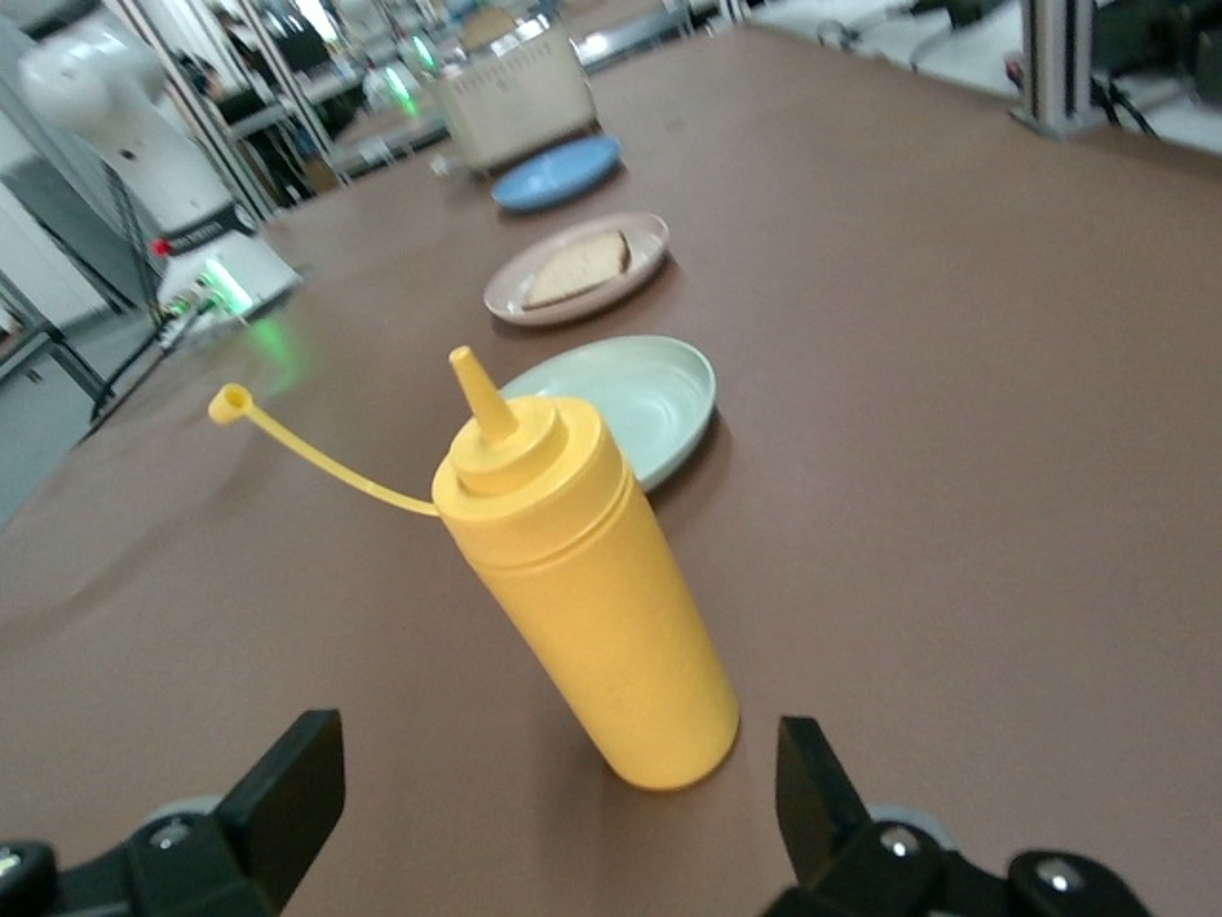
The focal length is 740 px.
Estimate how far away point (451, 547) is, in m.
0.495
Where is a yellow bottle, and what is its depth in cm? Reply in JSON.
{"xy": [545, 511], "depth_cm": 21.8}
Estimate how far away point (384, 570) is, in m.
0.503
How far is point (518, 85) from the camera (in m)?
1.199
